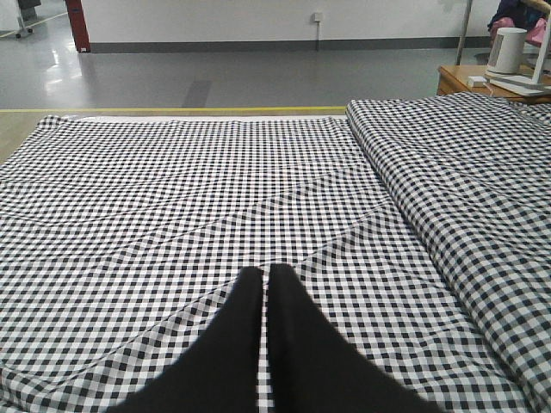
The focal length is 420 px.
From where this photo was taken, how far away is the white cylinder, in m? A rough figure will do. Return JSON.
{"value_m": 1.8}
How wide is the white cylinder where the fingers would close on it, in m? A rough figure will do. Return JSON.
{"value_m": 0.1}
